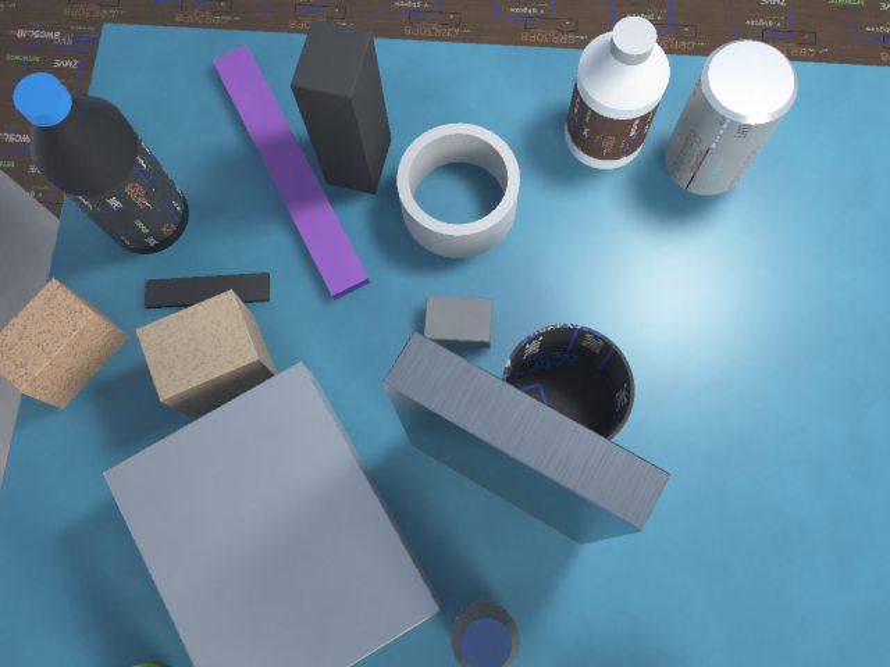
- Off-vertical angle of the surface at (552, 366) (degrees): 90
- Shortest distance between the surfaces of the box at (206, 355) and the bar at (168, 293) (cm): 1.1
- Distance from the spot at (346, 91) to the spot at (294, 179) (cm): 15.1
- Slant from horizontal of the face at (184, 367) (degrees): 0
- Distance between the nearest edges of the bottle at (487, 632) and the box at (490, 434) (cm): 6.6
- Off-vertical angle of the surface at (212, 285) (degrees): 90
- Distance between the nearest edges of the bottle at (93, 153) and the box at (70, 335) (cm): 5.1
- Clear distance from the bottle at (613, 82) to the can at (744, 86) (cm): 1.8
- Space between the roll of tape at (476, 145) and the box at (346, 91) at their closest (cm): 2.2
